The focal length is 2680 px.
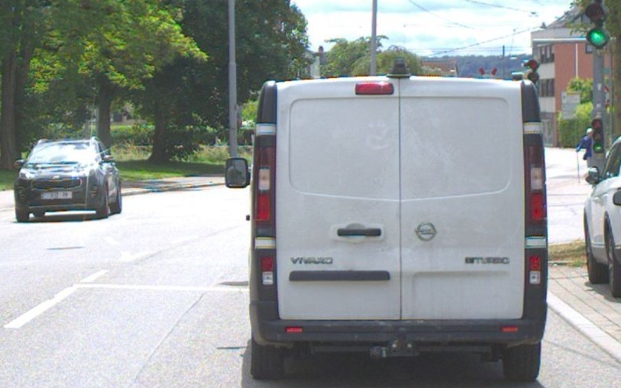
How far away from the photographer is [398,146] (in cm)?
1620

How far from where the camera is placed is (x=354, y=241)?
1608 centimetres

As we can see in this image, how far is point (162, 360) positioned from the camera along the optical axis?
18.6 metres

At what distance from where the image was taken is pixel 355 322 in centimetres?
1618

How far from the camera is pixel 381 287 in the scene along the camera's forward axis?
1614 centimetres

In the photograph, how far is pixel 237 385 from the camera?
55.3 feet

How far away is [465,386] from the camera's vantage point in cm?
1716

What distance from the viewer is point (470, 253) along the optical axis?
16.2m

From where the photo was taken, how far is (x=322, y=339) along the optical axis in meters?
16.2
